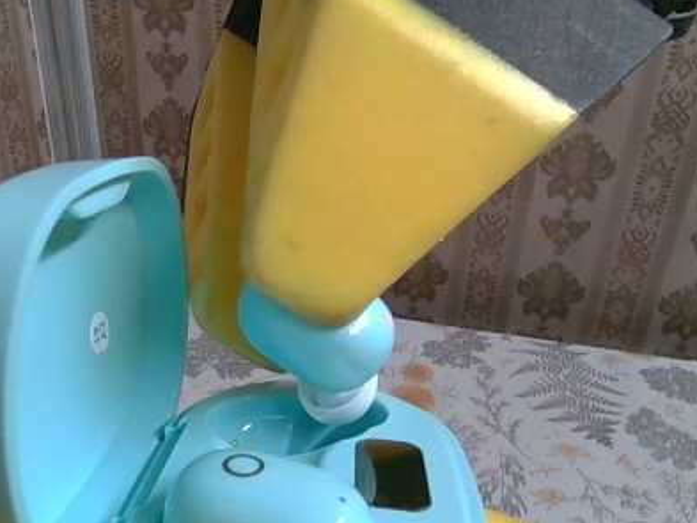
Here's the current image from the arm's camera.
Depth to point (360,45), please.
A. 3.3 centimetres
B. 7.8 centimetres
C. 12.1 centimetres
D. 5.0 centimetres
B
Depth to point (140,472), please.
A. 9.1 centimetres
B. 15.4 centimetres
A
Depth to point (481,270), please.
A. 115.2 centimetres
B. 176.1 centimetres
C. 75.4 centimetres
C
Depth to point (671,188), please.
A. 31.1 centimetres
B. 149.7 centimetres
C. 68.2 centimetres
C
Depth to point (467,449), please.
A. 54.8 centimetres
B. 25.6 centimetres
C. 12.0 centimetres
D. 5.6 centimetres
A
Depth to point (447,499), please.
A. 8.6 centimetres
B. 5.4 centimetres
A
